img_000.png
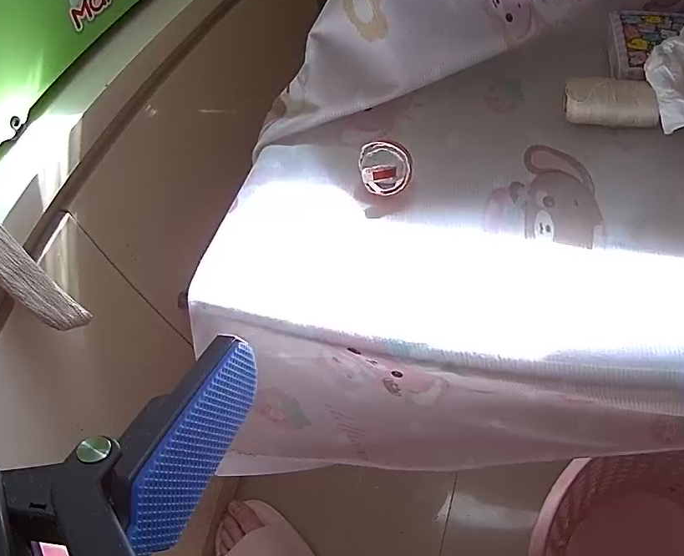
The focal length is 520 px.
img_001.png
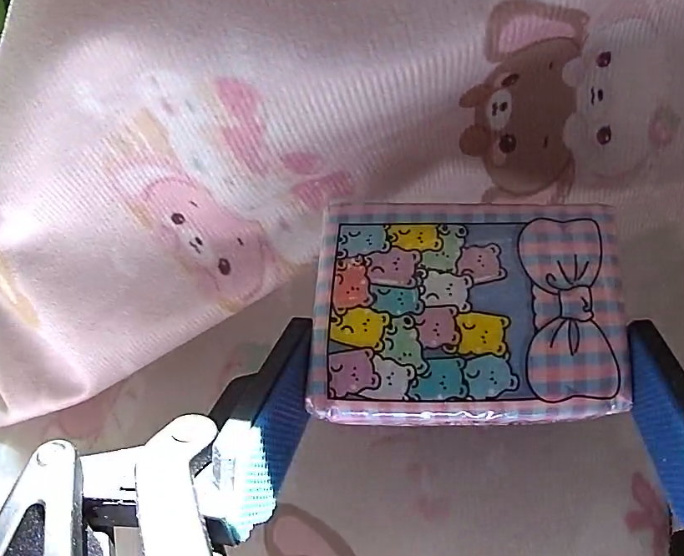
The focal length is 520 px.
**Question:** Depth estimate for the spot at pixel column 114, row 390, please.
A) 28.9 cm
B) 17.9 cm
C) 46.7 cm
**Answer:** B

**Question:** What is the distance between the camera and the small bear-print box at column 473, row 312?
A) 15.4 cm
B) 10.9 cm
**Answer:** B

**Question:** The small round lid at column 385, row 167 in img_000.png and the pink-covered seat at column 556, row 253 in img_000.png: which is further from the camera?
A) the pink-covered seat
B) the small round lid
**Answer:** B

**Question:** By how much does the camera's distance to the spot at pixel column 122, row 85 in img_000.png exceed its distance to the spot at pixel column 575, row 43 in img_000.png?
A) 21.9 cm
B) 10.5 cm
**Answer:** B

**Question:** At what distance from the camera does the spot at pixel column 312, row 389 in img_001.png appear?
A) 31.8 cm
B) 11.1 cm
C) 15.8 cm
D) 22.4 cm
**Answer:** B

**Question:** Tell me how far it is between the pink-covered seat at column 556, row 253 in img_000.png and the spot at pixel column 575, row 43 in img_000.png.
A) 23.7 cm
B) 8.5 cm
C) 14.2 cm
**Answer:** C

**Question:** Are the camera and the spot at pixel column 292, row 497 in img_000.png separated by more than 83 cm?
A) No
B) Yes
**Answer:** A

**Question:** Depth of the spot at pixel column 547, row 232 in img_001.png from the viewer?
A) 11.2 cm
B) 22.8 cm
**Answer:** A

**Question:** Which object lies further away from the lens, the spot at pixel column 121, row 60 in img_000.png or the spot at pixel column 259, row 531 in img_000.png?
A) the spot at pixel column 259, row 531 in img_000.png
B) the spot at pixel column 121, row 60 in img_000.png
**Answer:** A

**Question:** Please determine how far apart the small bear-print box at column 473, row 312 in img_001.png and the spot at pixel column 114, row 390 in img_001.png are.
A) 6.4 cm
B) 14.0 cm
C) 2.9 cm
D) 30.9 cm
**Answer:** B

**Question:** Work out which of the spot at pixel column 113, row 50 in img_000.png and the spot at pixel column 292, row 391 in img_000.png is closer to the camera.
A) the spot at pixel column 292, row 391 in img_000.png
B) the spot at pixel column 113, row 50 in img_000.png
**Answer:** A

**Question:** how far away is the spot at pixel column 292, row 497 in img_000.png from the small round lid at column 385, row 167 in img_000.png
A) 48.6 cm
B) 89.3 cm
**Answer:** A

